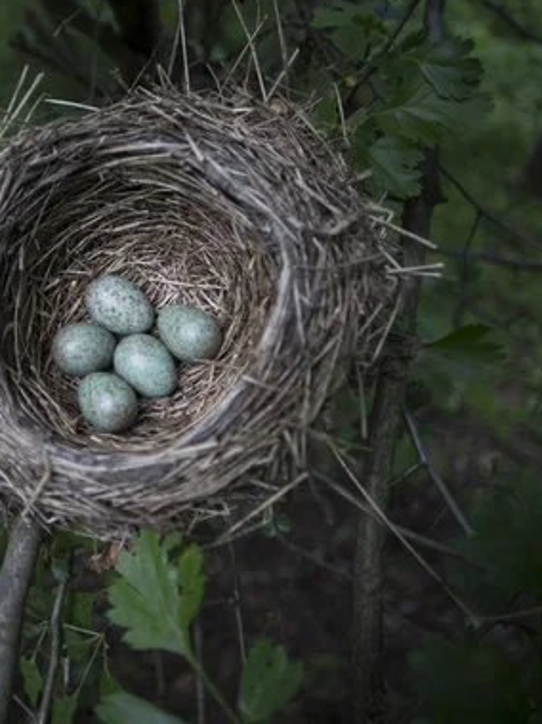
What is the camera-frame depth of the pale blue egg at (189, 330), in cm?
55.5
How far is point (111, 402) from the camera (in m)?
0.54
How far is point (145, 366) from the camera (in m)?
0.56
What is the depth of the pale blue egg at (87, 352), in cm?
56.0
